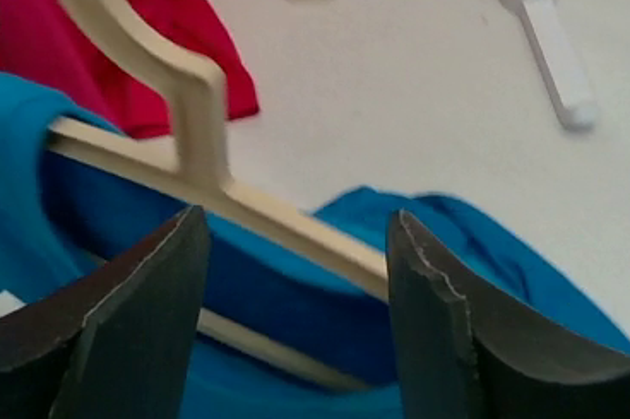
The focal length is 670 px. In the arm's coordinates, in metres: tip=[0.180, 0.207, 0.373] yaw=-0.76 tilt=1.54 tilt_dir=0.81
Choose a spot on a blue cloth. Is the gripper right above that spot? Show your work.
Blue cloth: pixel (5, 214)
Going straight down, the gripper lands at: (320, 401)
Gap right in the picture ~ -0.117 m
Gap up in the picture ~ 0.056 m
Picture right, in the arm's axes = (cos(yaw), sin(yaw)) = (cos(-0.76), sin(-0.76)) = (0.725, -0.689)
Picture up, in the arm's axes = (-sin(yaw), cos(yaw)) = (0.689, 0.725)
Move = gap right * picture right + gap up * picture up = -0.117 * (0.725, -0.689) + 0.056 * (0.689, 0.725) = (-0.046, 0.121) m
Target = tip + move = (0.180, 0.207) + (-0.046, 0.121) = (0.134, 0.328) m
Length of the move = sqrt((-0.046)**2 + 0.121**2) = 0.129 m
Lined up (within 0.02 m)? 0.129 >= 0.02, so no
